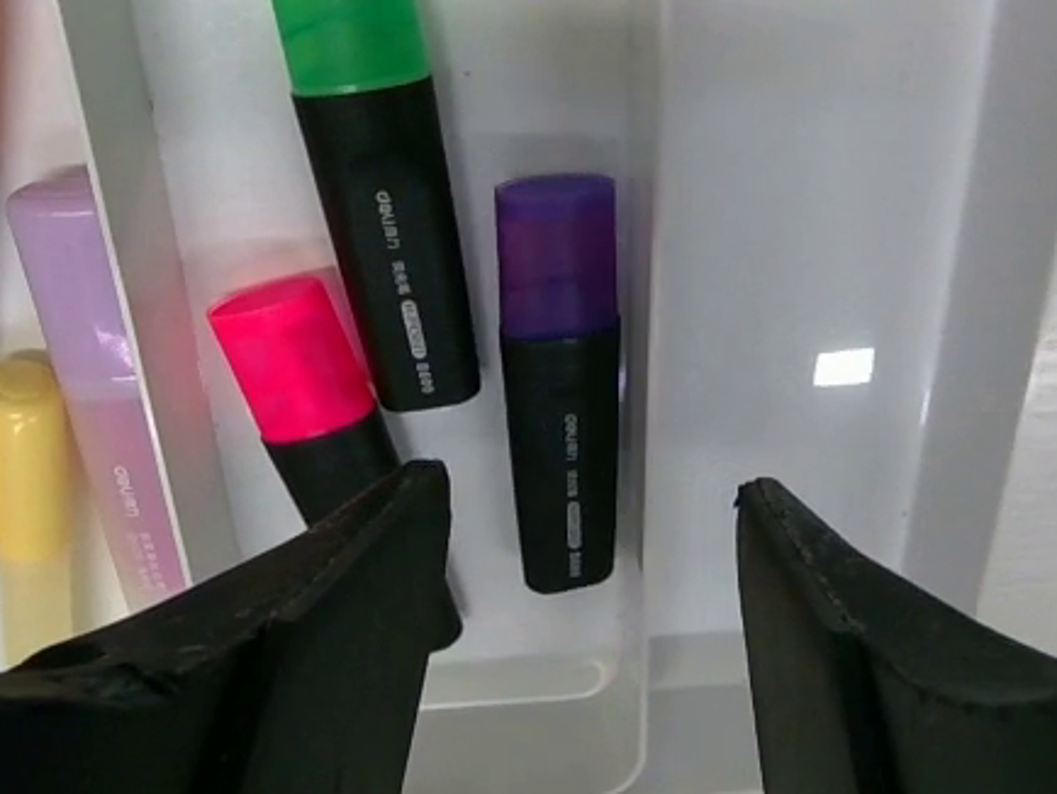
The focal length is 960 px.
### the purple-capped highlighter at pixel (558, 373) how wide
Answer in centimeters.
2.6

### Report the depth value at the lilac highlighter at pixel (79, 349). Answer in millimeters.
196

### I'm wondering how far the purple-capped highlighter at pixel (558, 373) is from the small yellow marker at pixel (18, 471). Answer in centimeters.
11.8

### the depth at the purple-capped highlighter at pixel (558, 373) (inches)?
8.4

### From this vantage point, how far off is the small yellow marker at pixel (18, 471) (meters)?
0.203

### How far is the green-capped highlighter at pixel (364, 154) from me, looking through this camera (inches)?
7.4

